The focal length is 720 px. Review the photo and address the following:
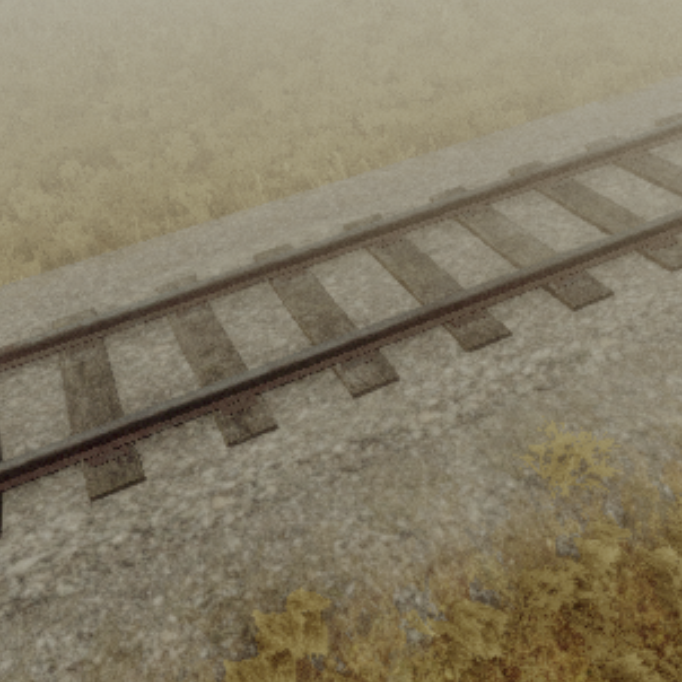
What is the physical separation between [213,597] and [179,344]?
2.54 meters

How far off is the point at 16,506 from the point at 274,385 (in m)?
2.17

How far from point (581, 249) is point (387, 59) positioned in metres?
7.80

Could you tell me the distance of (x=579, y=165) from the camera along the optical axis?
327 inches

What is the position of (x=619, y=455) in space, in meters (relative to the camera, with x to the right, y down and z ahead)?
(2.03, 0.82, 5.44)

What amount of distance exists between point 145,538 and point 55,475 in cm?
101

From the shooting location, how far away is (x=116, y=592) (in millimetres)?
4904

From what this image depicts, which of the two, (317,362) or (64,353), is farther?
(64,353)

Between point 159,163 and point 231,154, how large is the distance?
104 centimetres

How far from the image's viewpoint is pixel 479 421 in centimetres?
579

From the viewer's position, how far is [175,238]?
8.61 m

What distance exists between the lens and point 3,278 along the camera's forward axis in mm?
8575

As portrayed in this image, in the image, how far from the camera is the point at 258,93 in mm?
12315

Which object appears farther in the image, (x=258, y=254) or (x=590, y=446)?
(x=258, y=254)

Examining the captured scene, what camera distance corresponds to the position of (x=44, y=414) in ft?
20.1

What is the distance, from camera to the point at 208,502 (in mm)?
5308

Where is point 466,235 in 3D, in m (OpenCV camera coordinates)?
(1.30, -1.12, 7.62)

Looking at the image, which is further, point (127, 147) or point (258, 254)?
point (127, 147)

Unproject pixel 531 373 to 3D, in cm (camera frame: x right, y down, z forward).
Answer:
(155, 25, 603)

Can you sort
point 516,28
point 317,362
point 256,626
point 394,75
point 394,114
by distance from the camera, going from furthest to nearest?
point 516,28, point 394,75, point 394,114, point 317,362, point 256,626

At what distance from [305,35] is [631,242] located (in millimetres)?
10109

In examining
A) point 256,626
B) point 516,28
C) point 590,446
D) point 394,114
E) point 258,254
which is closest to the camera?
point 256,626

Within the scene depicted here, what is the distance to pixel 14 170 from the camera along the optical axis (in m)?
11.0
